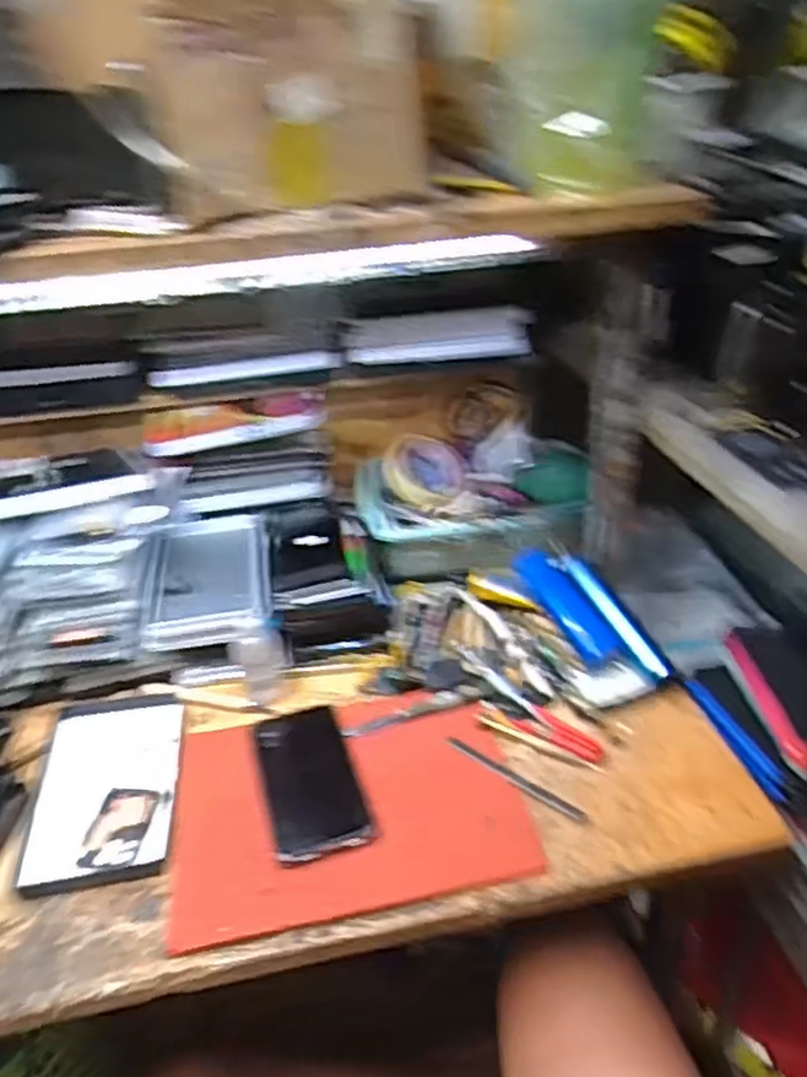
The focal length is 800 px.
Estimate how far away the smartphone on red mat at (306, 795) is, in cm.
63.2
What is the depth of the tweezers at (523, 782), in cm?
61.8
